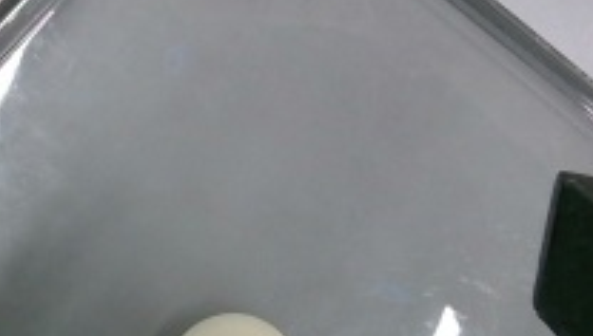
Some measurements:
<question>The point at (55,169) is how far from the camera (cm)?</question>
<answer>It's about 13.7 cm away.</answer>
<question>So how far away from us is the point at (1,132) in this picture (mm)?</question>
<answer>The point at (1,132) sits about 133 mm away.</answer>
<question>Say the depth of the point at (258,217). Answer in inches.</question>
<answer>About 6.2 in.</answer>
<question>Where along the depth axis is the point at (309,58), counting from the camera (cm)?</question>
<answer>The camera is 17.9 cm from the point at (309,58).</answer>
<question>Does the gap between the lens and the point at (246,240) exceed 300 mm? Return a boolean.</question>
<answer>False</answer>
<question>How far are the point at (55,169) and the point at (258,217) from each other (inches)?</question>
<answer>I get 2.0 in.</answer>
